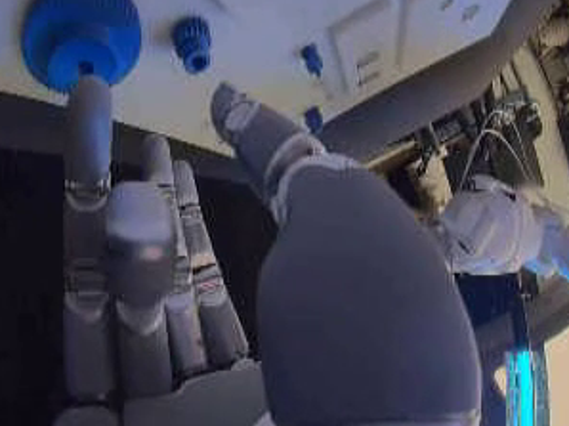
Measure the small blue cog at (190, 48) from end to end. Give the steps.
True span ≈ 2.6 cm
Endpoints: (190, 18), (190, 71)
Span in pixels = 71 − 18 = 53 px
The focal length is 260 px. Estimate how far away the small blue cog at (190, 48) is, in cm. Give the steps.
Distance from the camera = focal length × true span ÷ span in pixels = 260 × 2.6 ÷ 53 = 12.8 cm
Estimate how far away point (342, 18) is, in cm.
16.7
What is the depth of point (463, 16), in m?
0.177
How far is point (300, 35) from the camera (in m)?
0.174
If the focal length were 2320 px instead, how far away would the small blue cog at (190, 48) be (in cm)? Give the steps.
Distance from the camera = focal length × true span ÷ span in pixels = 2320 × 2.6 ÷ 53 = 113.8 cm
